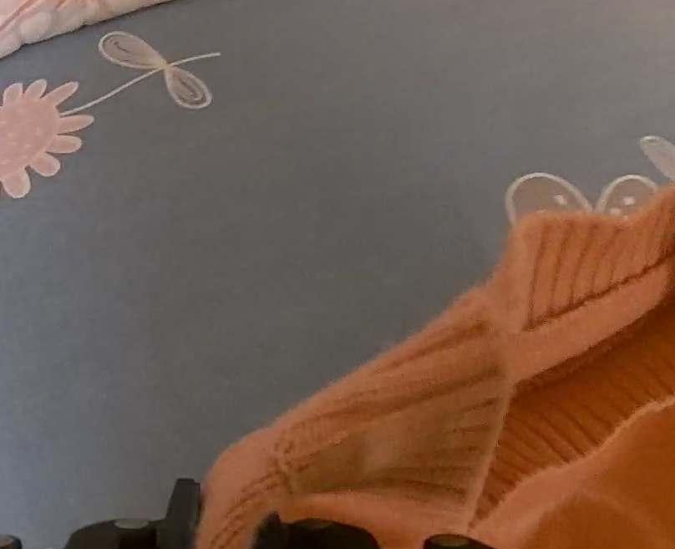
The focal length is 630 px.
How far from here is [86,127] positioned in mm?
428

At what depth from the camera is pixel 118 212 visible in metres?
0.39

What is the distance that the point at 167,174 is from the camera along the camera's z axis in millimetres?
409

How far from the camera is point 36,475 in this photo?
0.31 m

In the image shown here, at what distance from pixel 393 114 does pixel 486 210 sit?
0.10 meters

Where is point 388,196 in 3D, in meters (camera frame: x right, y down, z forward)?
(0.034, -0.050, 0.406)

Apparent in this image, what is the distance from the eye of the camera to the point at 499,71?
0.47 m

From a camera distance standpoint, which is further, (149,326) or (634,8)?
(634,8)

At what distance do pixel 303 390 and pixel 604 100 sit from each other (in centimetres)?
33.7

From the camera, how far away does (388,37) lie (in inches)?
19.08

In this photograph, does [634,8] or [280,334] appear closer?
[280,334]

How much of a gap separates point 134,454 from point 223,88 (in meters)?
0.27

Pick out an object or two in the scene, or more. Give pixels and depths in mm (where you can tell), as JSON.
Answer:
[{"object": "blue flowered bedsheet", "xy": [144, 302], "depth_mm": 361}, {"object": "orange knitted sweater", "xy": [603, 419]}]

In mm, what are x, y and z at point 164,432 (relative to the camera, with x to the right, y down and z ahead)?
(-92, 85, 324)

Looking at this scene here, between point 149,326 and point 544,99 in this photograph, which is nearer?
point 149,326

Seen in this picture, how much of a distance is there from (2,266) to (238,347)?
17.0 cm

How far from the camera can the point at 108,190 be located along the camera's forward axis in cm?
40.1

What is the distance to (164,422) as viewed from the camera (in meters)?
0.33
